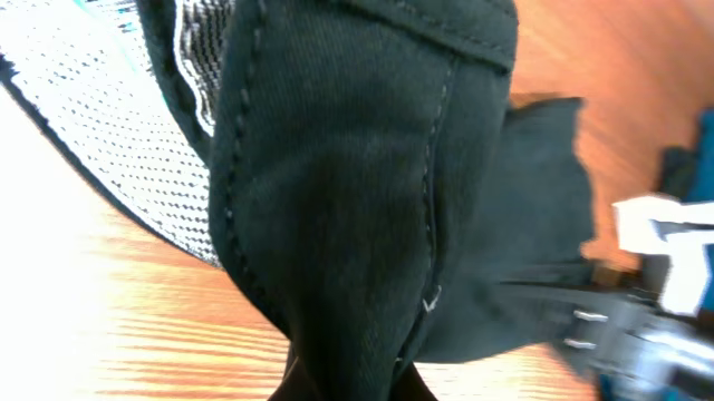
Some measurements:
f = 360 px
**What's the as-the-crow-flies distance from point column 546, row 165 to point column 643, row 80? Measure in m. Number only.**
0.229

**Checking: how far is point column 546, row 165 from my camera right now? Measure in m. Number only.**
0.396

**What is the distance between the camera and point column 643, row 80? Measure in m. Number only.**
0.479

**By what amount is point column 681, row 42 deeper than point column 158, row 253? Measure in m. Number only.**
0.277

**Who's farther from the camera here, point column 76, row 168 or point column 228, row 297?**
point column 228, row 297

**I need the actual distance from point column 158, row 253 to point column 228, row 297, not the on-screen one. Measure in m. Number only.**
0.056

